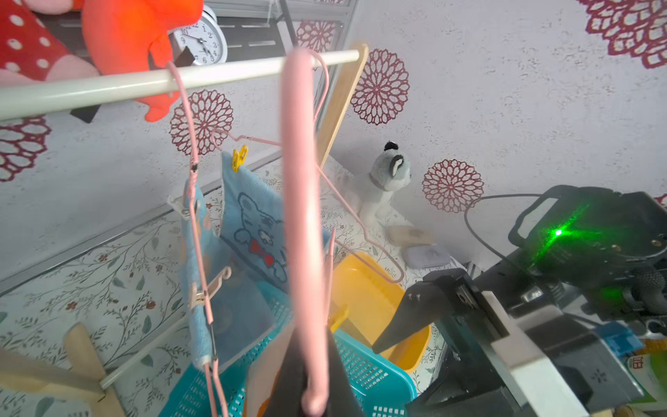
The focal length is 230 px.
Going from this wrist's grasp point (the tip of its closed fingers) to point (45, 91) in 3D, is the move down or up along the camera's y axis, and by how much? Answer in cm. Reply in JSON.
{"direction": "up", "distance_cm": 10.3}

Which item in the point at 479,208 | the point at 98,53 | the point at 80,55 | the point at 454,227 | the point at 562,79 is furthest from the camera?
the point at 454,227

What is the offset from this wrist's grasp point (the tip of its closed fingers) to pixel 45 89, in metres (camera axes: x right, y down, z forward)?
(-0.134, -0.105, 0.019)

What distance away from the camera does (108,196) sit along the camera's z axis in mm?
490

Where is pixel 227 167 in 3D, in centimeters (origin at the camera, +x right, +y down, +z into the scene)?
(-16.6, -6.7, 43.2)

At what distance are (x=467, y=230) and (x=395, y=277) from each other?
12.33 inches

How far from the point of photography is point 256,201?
0.435 meters

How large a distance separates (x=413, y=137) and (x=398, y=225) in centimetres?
27.0

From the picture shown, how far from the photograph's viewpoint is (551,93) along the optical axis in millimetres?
519

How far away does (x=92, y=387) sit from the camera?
329mm

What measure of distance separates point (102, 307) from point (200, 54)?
0.462 m

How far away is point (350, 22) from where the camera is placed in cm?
69.6

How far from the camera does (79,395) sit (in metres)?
0.302

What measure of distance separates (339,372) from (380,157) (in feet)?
2.148

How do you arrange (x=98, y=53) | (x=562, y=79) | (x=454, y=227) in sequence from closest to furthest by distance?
(x=98, y=53) < (x=562, y=79) < (x=454, y=227)

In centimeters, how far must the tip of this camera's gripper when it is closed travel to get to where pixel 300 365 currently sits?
2.4

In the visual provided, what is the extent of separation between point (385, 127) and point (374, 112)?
6.2cm

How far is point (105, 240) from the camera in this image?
20.25 inches

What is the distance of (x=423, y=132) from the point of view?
717 millimetres

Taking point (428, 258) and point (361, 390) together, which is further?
point (428, 258)

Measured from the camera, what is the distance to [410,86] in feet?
2.256

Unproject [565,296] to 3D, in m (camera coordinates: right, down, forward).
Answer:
(0.208, 0.070, 0.194)

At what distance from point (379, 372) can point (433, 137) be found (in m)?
0.759

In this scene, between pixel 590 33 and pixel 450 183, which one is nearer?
pixel 590 33

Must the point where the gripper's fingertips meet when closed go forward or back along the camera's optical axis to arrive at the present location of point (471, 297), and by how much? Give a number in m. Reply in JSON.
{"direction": "forward", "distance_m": 0.102}

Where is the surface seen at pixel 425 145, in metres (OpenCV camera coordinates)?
(0.339, -0.181, 0.729)

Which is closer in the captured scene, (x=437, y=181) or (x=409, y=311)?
(x=409, y=311)
